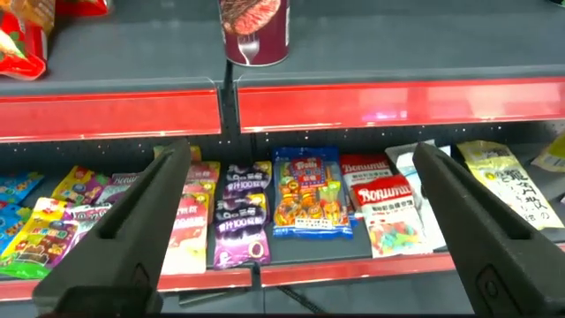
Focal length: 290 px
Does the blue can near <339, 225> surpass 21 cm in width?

This image doesn't seem to have a blue can in it.

Find any candy bags. Give the pixel, then the depth in cm.

<304, 194>, 63.1 cm

